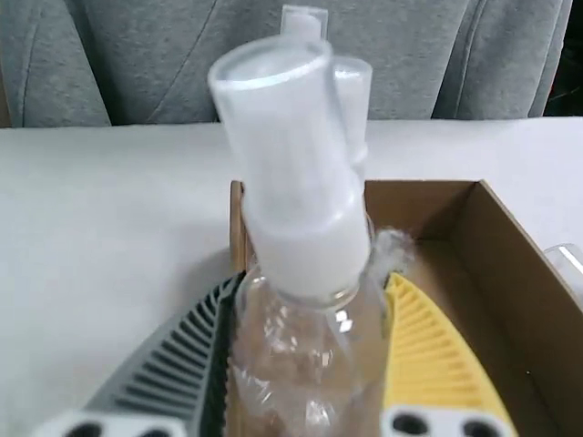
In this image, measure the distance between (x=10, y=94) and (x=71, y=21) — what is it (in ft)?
0.33

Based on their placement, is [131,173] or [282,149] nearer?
[282,149]

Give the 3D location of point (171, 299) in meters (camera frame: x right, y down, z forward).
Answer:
(-0.082, 0.053, 0.276)

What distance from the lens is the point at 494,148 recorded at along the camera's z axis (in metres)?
0.47

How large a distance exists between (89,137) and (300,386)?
400 mm

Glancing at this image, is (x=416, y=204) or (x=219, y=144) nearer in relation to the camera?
(x=416, y=204)

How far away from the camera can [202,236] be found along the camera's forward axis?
329mm

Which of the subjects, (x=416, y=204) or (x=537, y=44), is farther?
(x=537, y=44)

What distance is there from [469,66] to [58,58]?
1.360 feet

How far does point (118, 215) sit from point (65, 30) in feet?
0.56

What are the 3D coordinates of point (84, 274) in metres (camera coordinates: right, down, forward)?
(-0.147, 0.038, 0.289)

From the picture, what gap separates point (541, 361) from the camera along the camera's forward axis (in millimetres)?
232

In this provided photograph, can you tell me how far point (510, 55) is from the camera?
0.44 m

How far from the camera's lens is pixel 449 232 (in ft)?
1.05

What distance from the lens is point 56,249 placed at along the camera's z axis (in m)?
0.31

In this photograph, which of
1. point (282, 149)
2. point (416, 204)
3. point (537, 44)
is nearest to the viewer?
point (282, 149)

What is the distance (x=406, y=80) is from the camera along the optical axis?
448 mm

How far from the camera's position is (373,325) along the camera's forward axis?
0.11 metres

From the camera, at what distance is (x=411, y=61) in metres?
0.43

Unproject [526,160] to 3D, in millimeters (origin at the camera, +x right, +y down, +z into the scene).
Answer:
(254, -65, 451)

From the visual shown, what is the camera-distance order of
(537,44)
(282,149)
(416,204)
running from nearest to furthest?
(282,149)
(416,204)
(537,44)

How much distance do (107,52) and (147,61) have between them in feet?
0.13

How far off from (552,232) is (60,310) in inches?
15.30
